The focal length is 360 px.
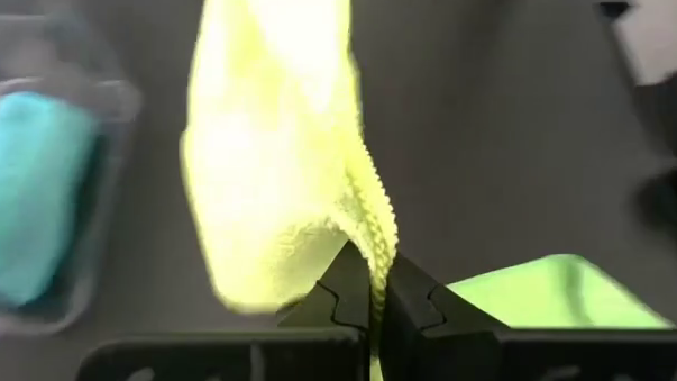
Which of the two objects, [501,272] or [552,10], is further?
[552,10]

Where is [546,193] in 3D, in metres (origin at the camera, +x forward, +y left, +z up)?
(0.293, -0.167, -0.003)

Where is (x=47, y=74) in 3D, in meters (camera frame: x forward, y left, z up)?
(0.342, 0.278, 0.111)

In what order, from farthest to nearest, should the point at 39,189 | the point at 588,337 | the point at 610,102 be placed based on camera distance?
the point at 610,102
the point at 39,189
the point at 588,337

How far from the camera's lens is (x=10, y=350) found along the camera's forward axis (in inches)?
10.15

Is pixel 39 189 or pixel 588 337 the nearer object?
pixel 588 337

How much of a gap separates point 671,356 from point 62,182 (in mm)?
339

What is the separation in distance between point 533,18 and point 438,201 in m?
0.22

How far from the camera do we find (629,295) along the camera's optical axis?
0.862ft

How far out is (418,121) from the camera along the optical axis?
319 millimetres

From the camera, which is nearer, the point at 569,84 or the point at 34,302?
the point at 34,302

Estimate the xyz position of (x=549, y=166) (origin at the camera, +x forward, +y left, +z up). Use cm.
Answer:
(30.1, -17.5, 2.0)

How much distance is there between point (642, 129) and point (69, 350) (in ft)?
1.61

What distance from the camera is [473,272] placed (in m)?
0.27

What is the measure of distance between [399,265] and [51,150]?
0.979ft

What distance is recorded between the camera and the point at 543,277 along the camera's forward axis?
10.31 inches

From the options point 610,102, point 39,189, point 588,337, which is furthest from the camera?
point 610,102

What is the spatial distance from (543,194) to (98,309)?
35.8cm

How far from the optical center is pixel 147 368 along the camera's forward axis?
0.04 metres

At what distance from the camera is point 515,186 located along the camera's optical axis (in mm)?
296

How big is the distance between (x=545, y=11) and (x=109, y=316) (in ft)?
1.54

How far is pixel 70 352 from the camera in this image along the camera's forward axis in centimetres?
25.8

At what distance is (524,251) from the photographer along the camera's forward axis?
277mm
